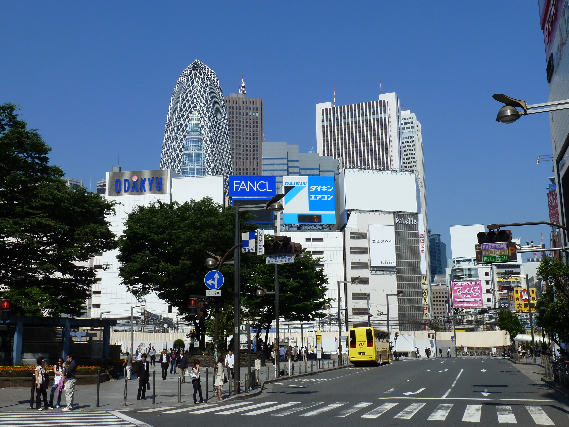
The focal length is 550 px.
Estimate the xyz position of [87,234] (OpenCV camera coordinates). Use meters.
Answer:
(-11.80, 1.27, 32.62)

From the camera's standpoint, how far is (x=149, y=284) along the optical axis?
4741 centimetres

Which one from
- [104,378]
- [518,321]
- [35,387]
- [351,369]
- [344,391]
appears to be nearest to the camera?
[35,387]

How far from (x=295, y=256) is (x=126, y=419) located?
16807 millimetres

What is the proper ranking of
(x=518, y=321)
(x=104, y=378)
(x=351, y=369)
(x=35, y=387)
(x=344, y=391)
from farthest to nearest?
1. (x=518, y=321)
2. (x=351, y=369)
3. (x=104, y=378)
4. (x=344, y=391)
5. (x=35, y=387)

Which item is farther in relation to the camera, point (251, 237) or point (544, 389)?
point (251, 237)

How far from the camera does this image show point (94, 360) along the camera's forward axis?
32.6 m

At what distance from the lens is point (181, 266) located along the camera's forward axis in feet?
144

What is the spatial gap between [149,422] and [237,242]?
9.89m

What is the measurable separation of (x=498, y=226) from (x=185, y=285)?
91.1 feet

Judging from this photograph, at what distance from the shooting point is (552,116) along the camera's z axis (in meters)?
44.4

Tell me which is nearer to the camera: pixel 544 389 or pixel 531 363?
pixel 544 389

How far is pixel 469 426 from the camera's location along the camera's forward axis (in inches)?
542

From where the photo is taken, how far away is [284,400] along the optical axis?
20.8m

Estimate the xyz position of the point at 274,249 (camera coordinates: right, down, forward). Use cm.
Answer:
(-40, 140, 2127)

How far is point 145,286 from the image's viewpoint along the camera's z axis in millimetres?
47469

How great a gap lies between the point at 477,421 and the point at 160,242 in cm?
3608

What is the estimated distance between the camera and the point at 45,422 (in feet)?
49.5

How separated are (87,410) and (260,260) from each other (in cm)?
4107

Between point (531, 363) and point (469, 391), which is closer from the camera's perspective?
point (469, 391)

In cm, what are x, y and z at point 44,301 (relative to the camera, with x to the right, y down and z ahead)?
(-1432, 521, 3247)

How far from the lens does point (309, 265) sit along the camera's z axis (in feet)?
200

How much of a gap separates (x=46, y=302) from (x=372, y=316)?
52.0 metres
